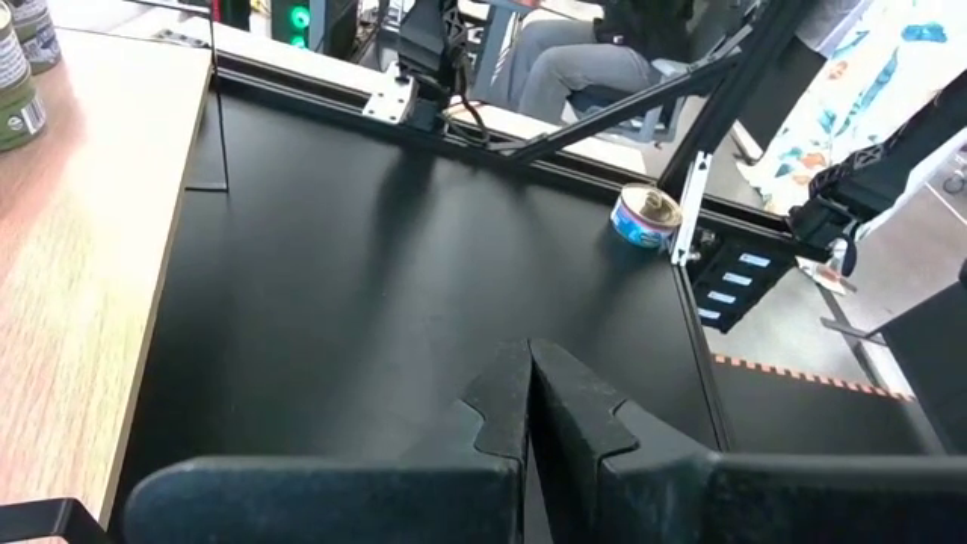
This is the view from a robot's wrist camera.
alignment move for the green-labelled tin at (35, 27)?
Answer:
31.0 centimetres left; 10.0 centimetres up
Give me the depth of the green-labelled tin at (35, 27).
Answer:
32.2 centimetres
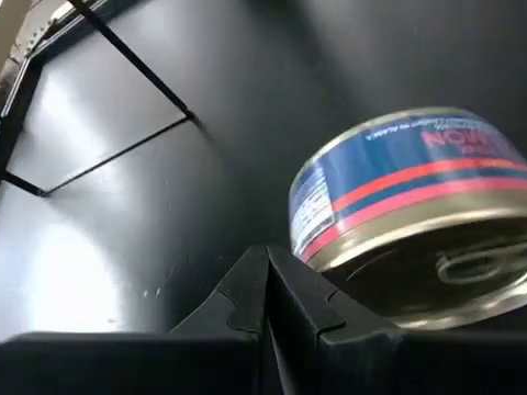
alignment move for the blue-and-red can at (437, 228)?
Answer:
3.7 centimetres right; 2.1 centimetres up
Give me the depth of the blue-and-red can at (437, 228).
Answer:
8.3 centimetres
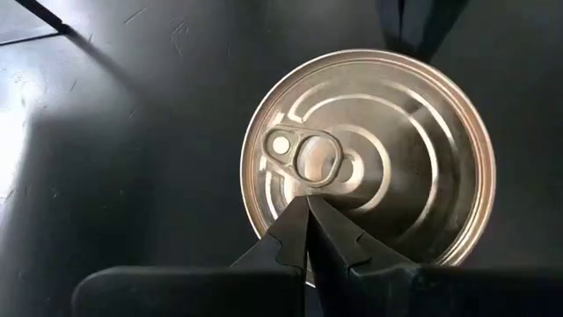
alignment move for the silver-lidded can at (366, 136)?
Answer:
2.5 centimetres right; 2.3 centimetres up
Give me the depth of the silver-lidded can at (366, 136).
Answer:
12.2 centimetres
